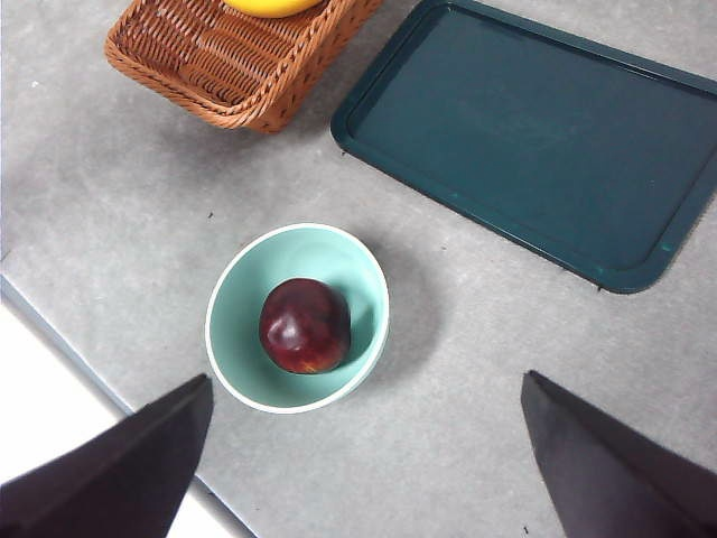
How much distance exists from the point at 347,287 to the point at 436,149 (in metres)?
0.126

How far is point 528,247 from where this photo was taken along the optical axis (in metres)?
0.340

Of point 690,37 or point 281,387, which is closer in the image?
point 281,387

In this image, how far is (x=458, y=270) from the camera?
35.1 cm

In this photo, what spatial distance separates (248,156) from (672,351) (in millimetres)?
346

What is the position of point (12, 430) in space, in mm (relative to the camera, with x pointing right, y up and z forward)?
(-281, -130, 400)

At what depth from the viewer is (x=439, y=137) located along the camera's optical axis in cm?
38.8

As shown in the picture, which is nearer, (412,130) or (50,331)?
(412,130)

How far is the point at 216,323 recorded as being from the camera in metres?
0.324

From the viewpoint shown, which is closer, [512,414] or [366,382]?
[512,414]

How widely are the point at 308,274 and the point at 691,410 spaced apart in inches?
10.03

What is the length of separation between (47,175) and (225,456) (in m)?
0.336

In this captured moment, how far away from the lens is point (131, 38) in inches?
17.57

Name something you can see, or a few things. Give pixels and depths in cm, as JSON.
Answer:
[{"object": "teal bowl", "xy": [241, 279], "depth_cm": 33.9}]

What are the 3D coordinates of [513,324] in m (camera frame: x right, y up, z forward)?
(0.095, -0.037, 0.329)

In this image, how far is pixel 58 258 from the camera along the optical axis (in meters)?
0.450

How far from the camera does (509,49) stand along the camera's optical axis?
0.398 metres

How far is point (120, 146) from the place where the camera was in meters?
0.479
